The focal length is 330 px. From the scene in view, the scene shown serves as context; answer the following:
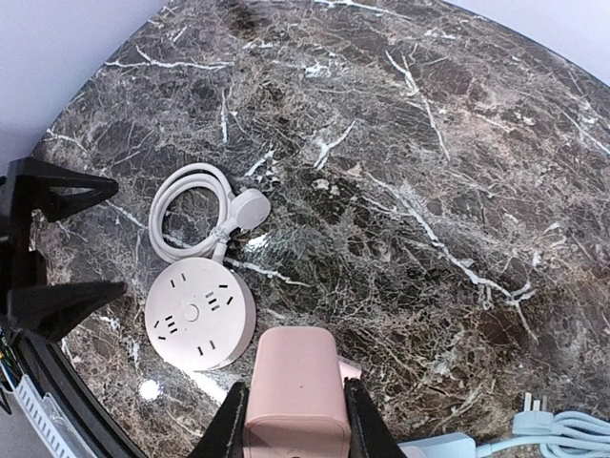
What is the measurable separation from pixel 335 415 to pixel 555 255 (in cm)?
30.1

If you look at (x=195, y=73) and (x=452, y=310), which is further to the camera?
(x=195, y=73)

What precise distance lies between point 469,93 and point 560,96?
0.140 meters

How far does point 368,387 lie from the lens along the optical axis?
24.8 cm

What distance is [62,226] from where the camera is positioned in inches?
14.39

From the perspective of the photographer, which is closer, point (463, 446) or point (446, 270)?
point (463, 446)

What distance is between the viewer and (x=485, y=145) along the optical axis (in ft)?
0.977

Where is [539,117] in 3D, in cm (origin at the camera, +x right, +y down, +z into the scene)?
(28.7, -13.2, 29.7)

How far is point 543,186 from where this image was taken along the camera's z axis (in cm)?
27.2

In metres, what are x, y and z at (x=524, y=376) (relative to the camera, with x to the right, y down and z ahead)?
(0.203, 0.130, 0.222)

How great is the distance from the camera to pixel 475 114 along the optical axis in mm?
312

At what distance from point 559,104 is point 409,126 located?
21.9cm

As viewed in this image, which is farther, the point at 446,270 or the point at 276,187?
the point at 276,187

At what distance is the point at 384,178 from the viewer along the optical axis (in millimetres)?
306

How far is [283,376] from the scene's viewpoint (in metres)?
0.085

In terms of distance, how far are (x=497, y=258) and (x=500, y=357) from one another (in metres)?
0.090

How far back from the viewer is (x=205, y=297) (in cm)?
26.8

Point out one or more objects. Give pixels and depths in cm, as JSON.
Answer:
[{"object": "pink plug block", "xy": [295, 386], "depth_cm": 8.1}]
